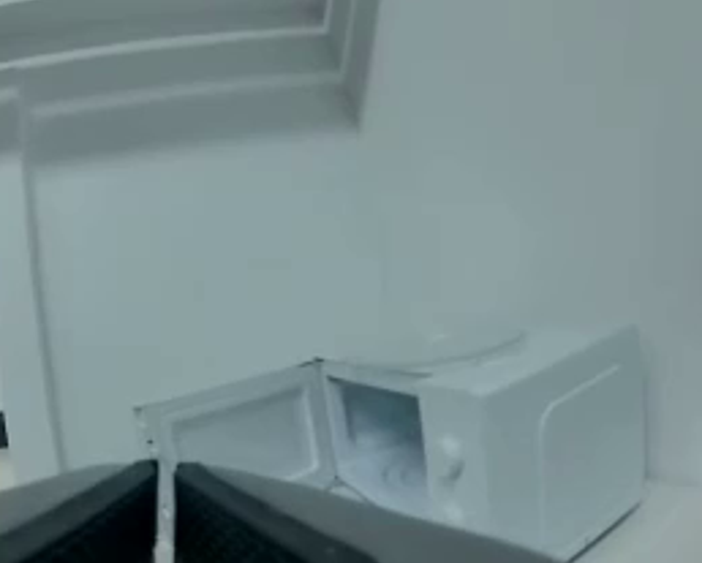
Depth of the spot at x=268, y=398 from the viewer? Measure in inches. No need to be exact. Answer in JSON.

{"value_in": 28}

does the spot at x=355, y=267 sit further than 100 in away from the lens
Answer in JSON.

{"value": false}

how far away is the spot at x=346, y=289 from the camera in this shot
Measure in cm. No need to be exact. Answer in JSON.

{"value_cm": 110}

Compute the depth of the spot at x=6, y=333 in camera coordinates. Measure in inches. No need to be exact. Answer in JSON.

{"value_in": 27}

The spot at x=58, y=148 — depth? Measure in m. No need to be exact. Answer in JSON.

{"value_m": 0.80}

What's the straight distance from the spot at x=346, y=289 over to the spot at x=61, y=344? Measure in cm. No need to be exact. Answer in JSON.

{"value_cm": 72}

